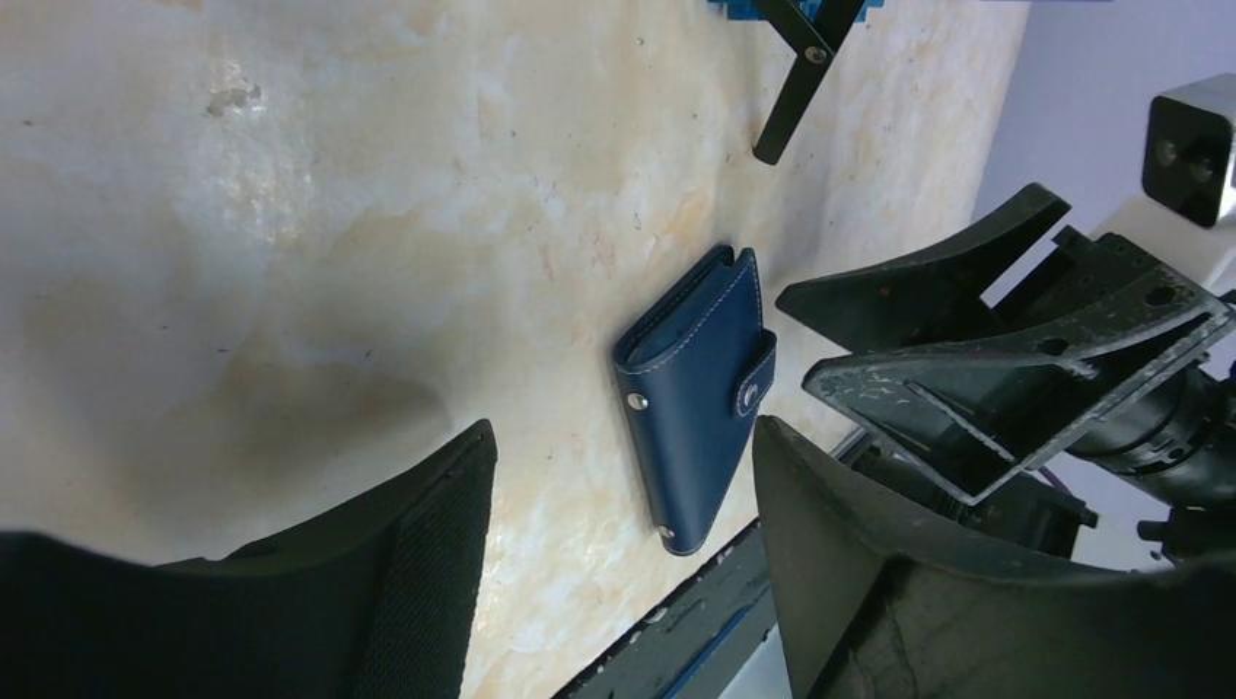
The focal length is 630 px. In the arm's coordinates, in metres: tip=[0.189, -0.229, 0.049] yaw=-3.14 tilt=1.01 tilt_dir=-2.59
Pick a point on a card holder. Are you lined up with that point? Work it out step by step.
Card holder: pixel (697, 350)
Where the gripper would land, going straight down: (516, 387)
Offset right in the image ≈ 0.066 m
Offset up in the image ≈ -0.006 m, after correcting for the viewing angle (in raw pixels, the point is above the landing spot)
Image right, in the arm's axes = (cos(yaw), sin(yaw)) = (cos(-3.14), sin(-3.14)) = (-1.000, -0.002)
Image up, in the arm's axes = (-sin(yaw), cos(yaw)) = (0.002, -1.000)
Move = offset right · image right + offset up · image up = 0.066 · (-1.000, -0.002) + (-0.006) · (0.002, -1.000) = (-0.066, 0.006) m
Goal = tip + move = (0.189, -0.229) + (-0.066, 0.006) = (0.123, -0.223) m
Length of the move = √((-0.066)² + 0.006²) = 0.066 m
Lined up (within 0.02 m)? 0.066 ≥ 0.02, so no
